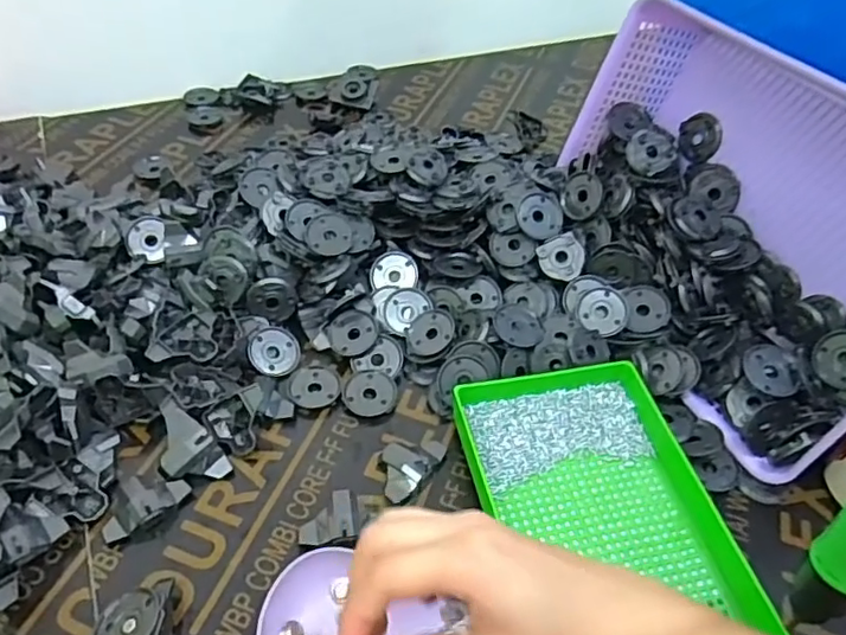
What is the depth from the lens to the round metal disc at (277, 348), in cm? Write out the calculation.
Edges: (247, 351), (301, 351)
Real size parallel to the image plane ≈ 4.7 cm
Apparent size = 301 - 247 = 54 px
Focal length ≈ 670 px
Depth = focal length · real size / apparent size = 670 · 4.7 / 54 = 58.3 cm
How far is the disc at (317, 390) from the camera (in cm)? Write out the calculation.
Edges: (287, 387), (340, 387)
Real size parallel to the image plane ≈ 4.4 cm
Apparent size = 340 - 287 = 53 px
Depth = focal length · real size / apparent size = 670 · 4.4 / 53 = 55.6 cm
